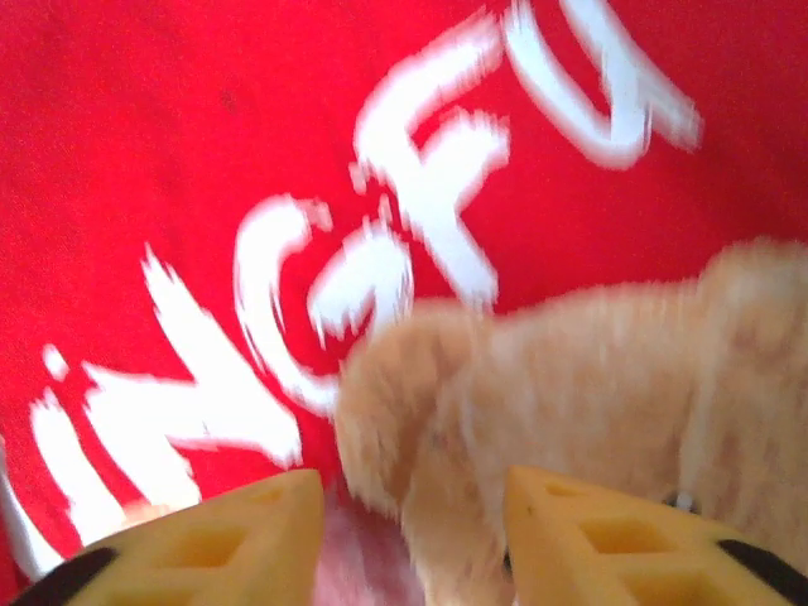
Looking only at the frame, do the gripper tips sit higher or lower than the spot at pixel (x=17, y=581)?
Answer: higher
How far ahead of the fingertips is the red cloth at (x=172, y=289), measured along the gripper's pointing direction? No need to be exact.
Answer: approximately 4 centimeters
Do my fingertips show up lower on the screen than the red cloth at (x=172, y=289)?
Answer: yes
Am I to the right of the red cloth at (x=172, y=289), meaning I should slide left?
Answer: yes
